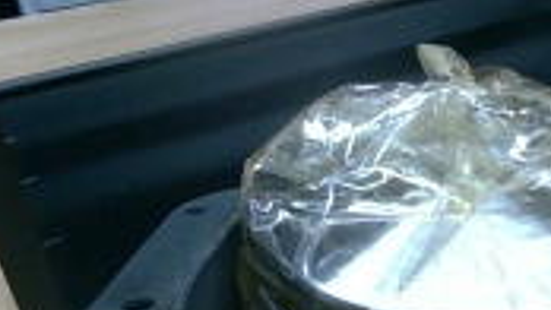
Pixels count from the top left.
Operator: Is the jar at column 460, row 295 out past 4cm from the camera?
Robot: yes
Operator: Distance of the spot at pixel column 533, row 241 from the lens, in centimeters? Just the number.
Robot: 7
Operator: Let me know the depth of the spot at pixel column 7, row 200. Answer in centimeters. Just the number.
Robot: 21
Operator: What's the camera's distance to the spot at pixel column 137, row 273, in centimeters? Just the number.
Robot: 8
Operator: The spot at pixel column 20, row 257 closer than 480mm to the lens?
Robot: yes
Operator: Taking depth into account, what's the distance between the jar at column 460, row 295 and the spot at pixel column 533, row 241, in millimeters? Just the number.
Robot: 12
